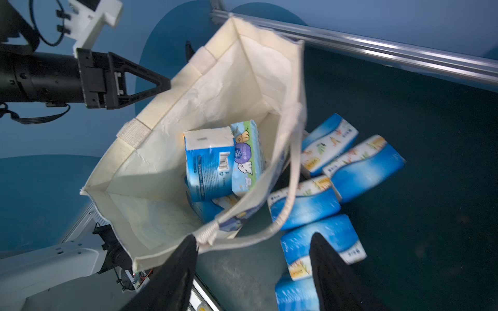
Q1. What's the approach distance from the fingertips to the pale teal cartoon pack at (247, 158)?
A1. 22.6 centimeters more.

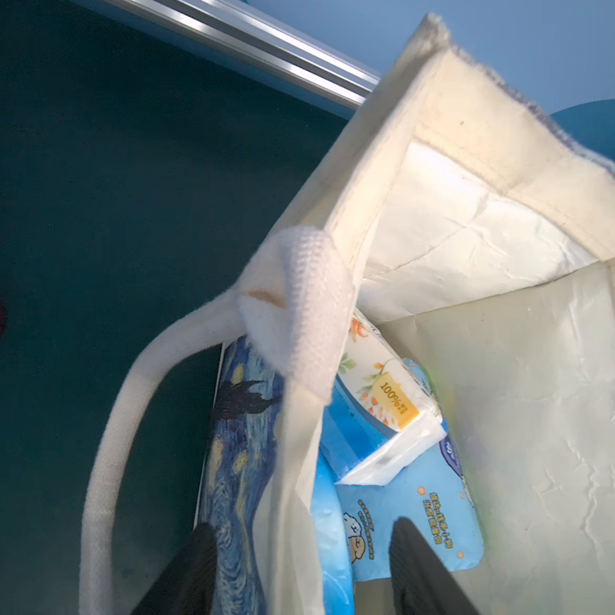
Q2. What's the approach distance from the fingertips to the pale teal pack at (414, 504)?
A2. 9.6 centimeters more.

